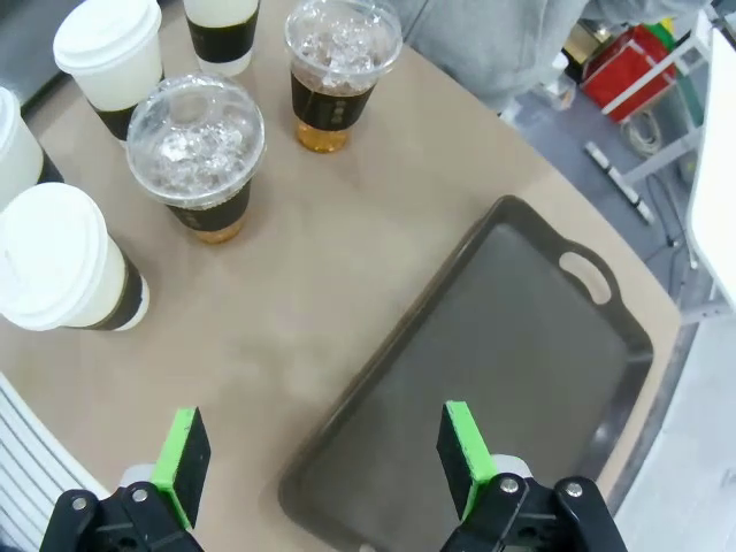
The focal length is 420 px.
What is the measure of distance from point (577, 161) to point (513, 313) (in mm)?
1557

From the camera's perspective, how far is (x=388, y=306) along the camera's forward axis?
1.294ft

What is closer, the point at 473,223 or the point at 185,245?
the point at 185,245

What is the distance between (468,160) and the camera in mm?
449

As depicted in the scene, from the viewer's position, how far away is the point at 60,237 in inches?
7.37

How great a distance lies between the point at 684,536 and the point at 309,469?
159.4 centimetres

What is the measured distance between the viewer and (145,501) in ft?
0.248

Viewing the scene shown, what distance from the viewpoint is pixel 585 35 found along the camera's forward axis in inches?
61.35

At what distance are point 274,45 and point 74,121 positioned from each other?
24.9cm

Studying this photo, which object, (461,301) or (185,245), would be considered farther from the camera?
(461,301)

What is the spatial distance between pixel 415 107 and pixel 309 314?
0.869ft

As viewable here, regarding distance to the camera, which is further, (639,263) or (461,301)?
(639,263)

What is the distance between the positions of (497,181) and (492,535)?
1.427 feet

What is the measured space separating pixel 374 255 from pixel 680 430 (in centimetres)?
178.5

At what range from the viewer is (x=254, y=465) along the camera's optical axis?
0.338m

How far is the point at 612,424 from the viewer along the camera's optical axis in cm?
41.3

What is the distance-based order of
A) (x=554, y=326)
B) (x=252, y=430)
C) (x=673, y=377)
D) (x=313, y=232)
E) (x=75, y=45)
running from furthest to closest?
(x=673, y=377), (x=554, y=326), (x=313, y=232), (x=252, y=430), (x=75, y=45)

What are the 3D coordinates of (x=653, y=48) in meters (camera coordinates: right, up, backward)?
(1.356, 1.128, -1.410)

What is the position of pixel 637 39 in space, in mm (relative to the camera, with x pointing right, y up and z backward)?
(1259, 1152, -1407)

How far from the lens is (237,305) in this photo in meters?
0.363

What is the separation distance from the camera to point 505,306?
1.377 ft

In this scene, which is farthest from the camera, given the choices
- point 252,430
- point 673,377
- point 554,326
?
point 673,377

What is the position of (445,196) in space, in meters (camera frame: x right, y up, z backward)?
(0.082, 0.096, -0.433)
